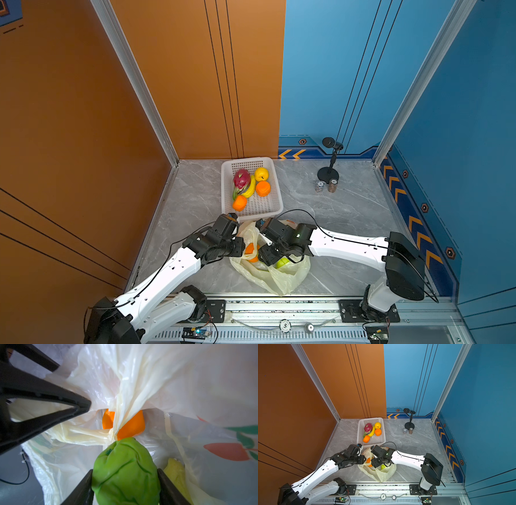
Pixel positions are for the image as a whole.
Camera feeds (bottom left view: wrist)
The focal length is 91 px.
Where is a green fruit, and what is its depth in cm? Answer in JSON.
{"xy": [125, 483], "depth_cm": 6.8}
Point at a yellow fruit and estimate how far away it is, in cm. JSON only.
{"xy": [175, 469], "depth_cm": 14.1}
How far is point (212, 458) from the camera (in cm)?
14.8
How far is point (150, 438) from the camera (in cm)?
17.6
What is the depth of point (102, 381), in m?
0.078
